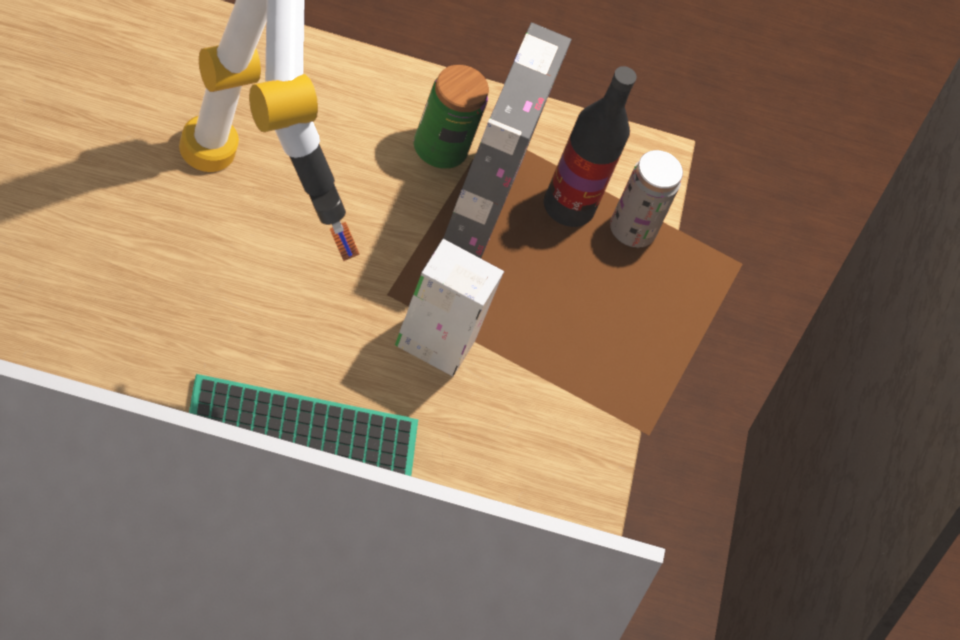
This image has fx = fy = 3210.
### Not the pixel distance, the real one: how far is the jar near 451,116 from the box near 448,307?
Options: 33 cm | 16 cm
33 cm

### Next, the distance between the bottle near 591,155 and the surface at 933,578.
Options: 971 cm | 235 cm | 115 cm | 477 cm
115 cm

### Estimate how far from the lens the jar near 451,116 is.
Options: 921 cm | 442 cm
442 cm

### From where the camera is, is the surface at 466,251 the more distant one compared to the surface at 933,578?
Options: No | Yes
No

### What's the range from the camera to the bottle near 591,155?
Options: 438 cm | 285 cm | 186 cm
438 cm

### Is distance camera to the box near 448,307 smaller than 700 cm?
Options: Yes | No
Yes

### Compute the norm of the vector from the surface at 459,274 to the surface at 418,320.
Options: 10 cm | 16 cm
10 cm

